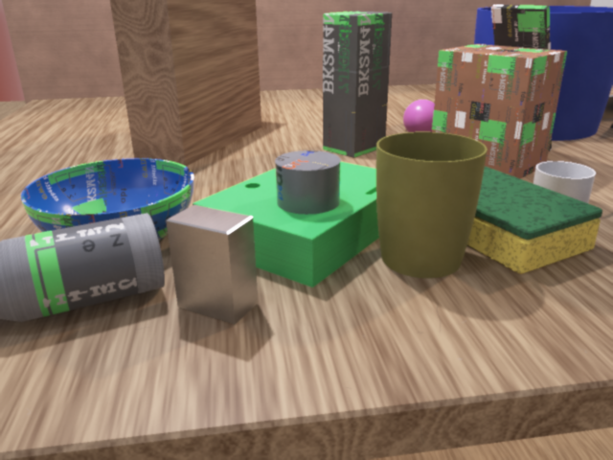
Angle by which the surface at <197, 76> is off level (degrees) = 90
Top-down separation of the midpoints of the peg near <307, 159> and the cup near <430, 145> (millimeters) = 77
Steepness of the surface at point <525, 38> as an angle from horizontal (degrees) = 66
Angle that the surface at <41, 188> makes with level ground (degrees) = 81
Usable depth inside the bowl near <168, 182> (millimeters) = 37
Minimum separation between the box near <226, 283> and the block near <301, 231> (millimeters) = 32
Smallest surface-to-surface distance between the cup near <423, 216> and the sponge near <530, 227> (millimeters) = 8
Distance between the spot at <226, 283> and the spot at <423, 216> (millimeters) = 118
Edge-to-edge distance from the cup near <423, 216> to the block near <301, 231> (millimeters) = 8
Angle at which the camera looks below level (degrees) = 25
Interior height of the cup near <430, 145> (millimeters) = 70
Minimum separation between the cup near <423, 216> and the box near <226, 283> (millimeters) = 84
